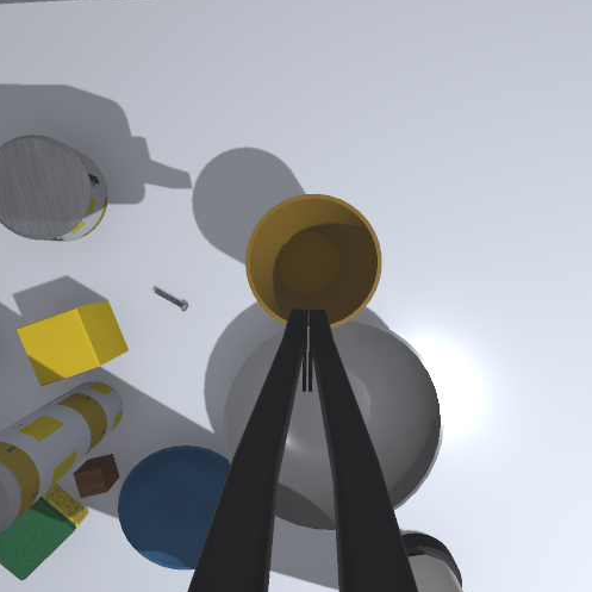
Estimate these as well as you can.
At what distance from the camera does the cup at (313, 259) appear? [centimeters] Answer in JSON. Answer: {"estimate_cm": 33}
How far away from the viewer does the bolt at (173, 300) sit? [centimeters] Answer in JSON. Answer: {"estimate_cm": 33}
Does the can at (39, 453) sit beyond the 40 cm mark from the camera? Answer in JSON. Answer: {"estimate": false}
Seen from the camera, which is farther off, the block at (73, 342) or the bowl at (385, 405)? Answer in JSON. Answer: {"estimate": "bowl"}
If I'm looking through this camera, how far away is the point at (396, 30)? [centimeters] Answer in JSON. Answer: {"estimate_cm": 31}
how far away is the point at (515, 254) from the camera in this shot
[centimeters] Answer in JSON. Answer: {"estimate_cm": 33}
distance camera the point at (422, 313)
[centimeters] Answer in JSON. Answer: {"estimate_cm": 34}
